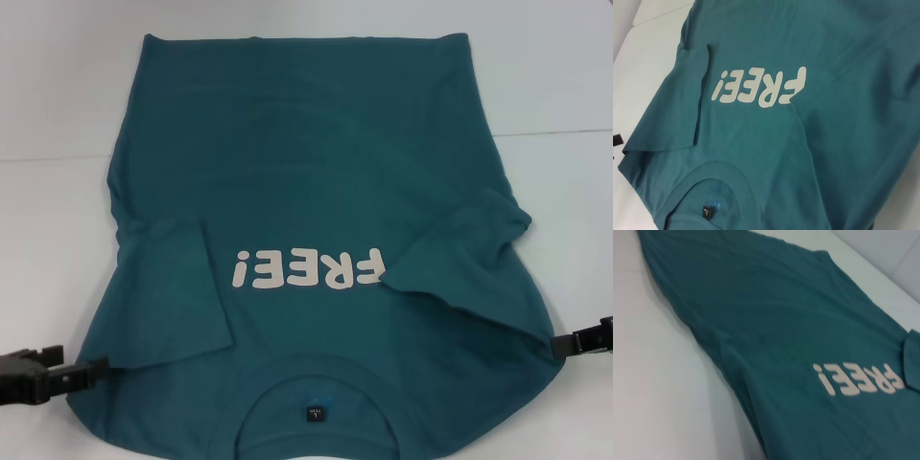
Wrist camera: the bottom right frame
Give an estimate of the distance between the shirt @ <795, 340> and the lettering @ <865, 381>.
~11.3 cm

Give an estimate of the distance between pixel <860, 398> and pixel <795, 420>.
~12.5 cm

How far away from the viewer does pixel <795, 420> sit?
~28.9 cm

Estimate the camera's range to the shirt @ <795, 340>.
~41.4 cm

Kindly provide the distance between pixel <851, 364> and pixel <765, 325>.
~13.9 cm

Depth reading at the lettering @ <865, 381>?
~41.0 cm

